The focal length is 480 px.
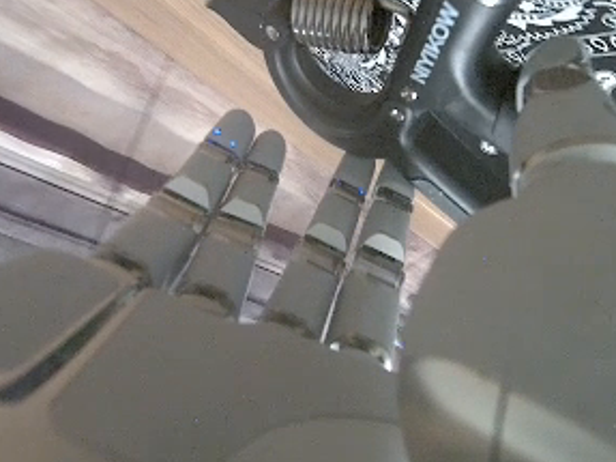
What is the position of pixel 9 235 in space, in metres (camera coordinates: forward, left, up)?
(0.595, 0.370, -0.004)

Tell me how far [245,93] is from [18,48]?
0.281 m

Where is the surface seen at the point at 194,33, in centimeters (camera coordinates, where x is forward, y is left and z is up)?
(54.7, 13.2, 21.3)

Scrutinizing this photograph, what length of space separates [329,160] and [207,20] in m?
0.327

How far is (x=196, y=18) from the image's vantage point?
1.650 feet

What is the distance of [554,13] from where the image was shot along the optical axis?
0.826 feet

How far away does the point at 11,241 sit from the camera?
23.47 inches

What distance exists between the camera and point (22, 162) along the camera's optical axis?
0.594 metres

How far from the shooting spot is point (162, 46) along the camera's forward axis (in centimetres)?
65.1

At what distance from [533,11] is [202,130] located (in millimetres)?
537

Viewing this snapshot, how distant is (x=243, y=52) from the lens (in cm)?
52.5

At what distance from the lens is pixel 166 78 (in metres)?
0.676

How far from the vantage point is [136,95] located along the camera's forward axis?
65.7 centimetres

